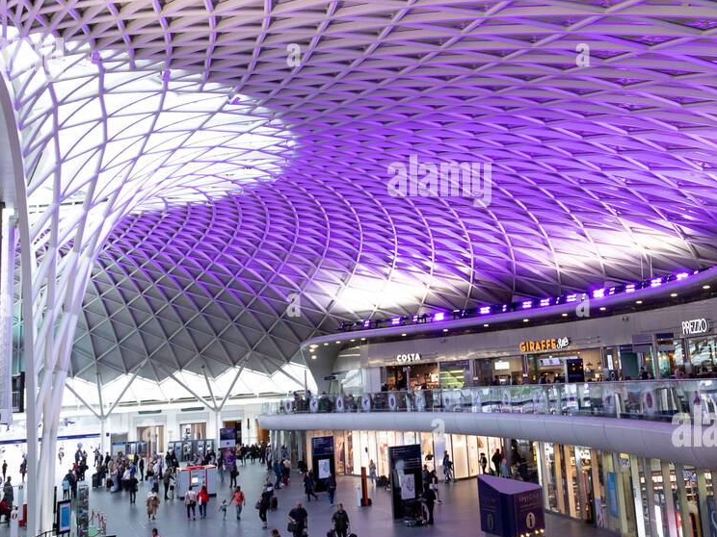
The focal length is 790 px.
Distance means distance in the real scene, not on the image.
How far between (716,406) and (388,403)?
3859 cm

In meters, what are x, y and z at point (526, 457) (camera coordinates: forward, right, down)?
(45.55, 9.81, 10.97)

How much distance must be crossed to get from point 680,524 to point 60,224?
33.3 meters

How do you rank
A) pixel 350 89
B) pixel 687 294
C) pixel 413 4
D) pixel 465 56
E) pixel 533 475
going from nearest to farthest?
pixel 413 4
pixel 465 56
pixel 350 89
pixel 533 475
pixel 687 294

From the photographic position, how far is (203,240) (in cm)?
7362

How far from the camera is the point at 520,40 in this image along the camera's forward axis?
2557 centimetres

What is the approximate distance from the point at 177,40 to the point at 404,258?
147ft

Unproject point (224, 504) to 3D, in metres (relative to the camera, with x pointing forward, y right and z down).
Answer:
(42.87, -6.91, 12.32)

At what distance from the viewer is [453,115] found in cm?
3492

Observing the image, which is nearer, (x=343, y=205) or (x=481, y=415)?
(x=481, y=415)

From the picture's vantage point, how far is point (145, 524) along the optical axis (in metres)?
38.8

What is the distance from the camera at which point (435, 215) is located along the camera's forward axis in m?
58.4

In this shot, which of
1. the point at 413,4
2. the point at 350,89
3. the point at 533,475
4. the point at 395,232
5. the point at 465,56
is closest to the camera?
the point at 413,4

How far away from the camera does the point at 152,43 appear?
92.2ft

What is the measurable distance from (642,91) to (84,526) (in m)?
28.6

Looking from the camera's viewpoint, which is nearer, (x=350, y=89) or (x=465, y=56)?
(x=465, y=56)

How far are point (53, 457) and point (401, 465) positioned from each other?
19.6 metres

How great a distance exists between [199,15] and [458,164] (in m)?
21.7

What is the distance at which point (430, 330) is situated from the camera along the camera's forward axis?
7712 centimetres

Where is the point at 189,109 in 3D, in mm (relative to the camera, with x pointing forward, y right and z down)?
(36490, -7632, -7301)

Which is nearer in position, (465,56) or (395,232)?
(465,56)

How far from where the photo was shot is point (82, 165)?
39917mm

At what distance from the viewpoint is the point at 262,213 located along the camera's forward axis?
64043 millimetres
